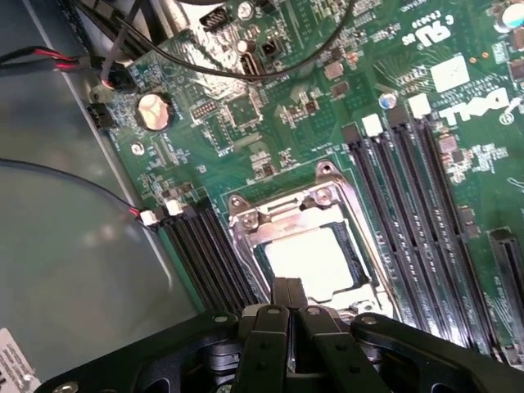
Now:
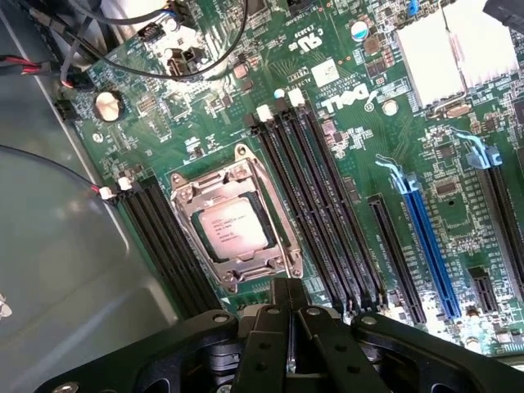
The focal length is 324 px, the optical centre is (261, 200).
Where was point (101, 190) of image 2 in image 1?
[142, 214]
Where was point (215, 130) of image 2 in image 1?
[292, 144]
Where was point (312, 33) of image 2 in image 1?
[437, 21]
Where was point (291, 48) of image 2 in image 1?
[405, 42]
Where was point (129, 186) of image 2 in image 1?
[180, 211]
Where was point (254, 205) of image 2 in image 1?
[339, 238]
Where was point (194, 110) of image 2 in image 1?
[266, 118]
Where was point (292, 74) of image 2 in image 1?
[404, 76]
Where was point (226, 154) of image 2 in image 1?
[304, 173]
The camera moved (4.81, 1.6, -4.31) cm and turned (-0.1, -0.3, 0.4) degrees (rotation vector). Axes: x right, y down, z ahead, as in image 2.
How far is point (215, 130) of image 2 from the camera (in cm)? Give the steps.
In image 1: (292, 144)
Lens distortion: small
Corrected for the turn = (292, 144) rotated by (0.1, 0.3, -0.4) degrees = (293, 143)
Parallax in x = 293 - 215 = 78 px
Pixels from centre = 293 - 261 = 32 px
Depth = (focal length * move right - pixels from centre * move ahead) / parallax = (324 * 4.81 - 32 * (-4.31)) / 78 = (1558.44 - (-137.92)) / 78 = 1696.36 / 78 = 21.7 cm
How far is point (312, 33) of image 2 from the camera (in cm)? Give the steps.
In image 1: (437, 21)
Lens distortion: small
Corrected for the turn = (437, 21) rotated by (0.1, 0.3, -0.4) degrees = (438, 19)
Parallax in x = 438 - 312 = 126 px
Pixels from centre = 438 - 261 = 177 px
Depth = (focal length * move right - pixels from centre * move ahead) / parallax = (324 * 4.81 - 177 * (-4.31)) / 126 = (1558.44 - (-762.87)) / 126 = 2321.31 / 126 = 18.4 cm
